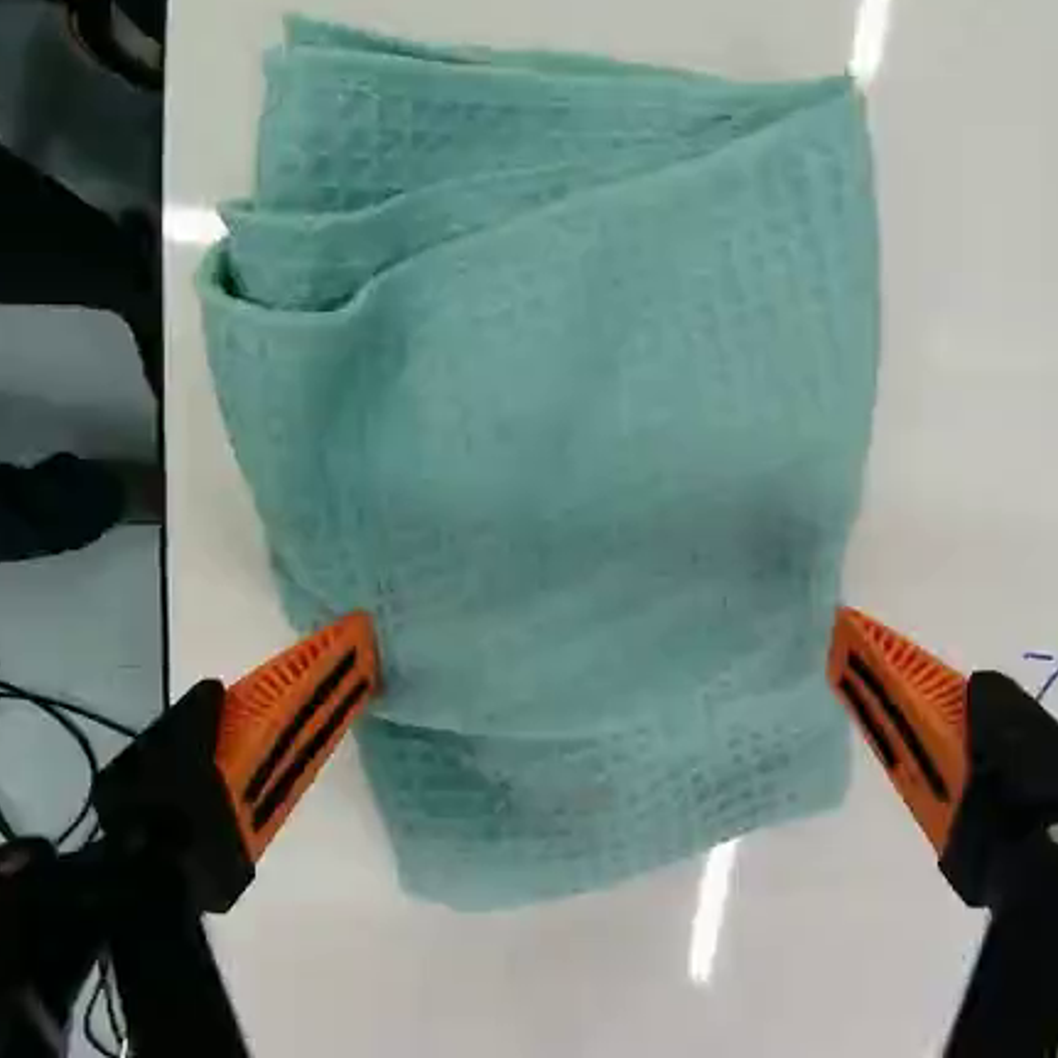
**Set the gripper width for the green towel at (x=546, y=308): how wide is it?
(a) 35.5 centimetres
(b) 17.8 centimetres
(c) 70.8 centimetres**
b

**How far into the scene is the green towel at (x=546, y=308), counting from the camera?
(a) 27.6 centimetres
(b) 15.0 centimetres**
b

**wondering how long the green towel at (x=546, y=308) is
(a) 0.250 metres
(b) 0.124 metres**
a

